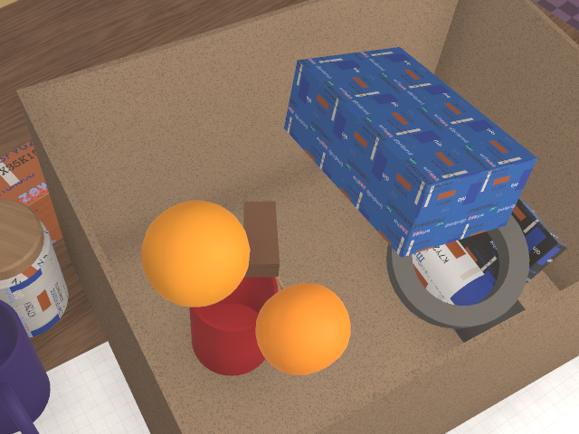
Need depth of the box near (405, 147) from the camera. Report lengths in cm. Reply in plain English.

I'd say 49.3cm.

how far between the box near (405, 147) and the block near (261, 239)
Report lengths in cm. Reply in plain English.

Roughly 14.8cm in a straight line.

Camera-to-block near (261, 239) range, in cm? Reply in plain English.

58.1cm, roughly.

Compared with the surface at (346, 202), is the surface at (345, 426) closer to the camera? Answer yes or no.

Yes

